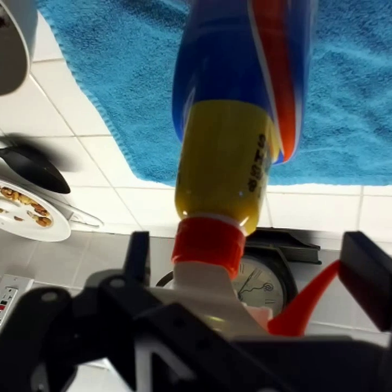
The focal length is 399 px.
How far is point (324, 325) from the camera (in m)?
0.572
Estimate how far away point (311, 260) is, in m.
0.594
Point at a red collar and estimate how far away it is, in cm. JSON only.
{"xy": [209, 245], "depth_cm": 17.5}
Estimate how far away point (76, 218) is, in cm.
75.2
